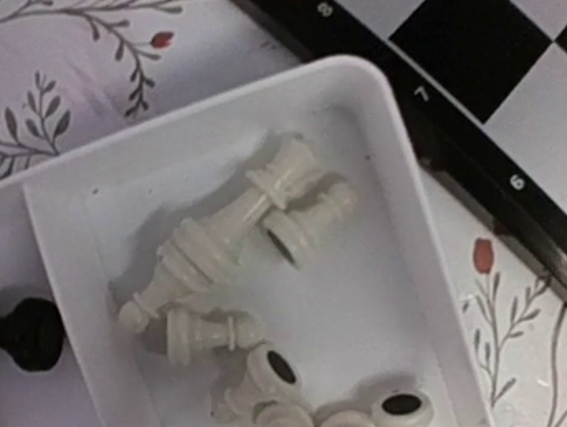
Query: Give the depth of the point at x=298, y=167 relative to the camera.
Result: It's 14.3 cm away.
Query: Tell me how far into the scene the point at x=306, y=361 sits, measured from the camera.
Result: The point at x=306, y=361 sits about 14.6 cm away.
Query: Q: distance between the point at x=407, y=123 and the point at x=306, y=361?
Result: 6.7 cm
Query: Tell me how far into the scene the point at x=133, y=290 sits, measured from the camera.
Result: I'd estimate 14.8 cm.
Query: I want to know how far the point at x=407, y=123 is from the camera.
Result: About 13.3 cm.
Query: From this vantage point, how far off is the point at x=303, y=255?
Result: The camera is 13.4 cm from the point at x=303, y=255.
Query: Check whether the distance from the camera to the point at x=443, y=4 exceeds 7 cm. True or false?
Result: true
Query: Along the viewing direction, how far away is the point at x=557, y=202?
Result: About 12.9 cm from the camera.
